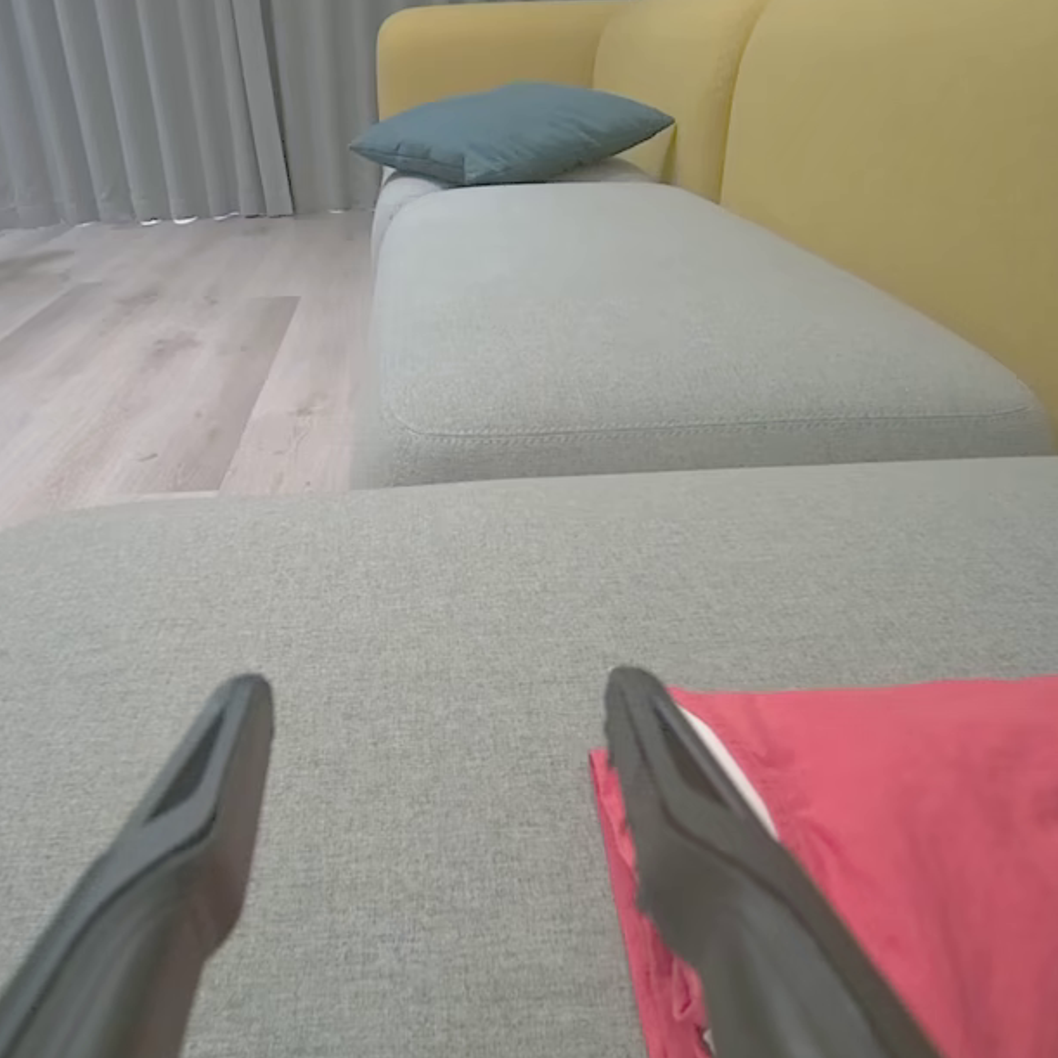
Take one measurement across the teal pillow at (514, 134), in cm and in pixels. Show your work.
Physical size ≈ 53.7 cm
Opposite edges: (382, 164), (648, 105)
Apparent size = sqrt((648 - 382)^2 + (164 - 105)^2) = 272 px
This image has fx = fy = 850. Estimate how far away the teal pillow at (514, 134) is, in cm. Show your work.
Depth = focal length * physical size / apparent size = 850 * 53.7 / 272 = 167.8 cm
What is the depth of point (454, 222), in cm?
120.8
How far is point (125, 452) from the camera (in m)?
1.472
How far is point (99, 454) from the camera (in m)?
1.476
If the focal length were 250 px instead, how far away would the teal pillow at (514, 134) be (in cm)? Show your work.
Depth = focal length * physical size / apparent size = 250 * 53.7 / 272 = 49.4 cm
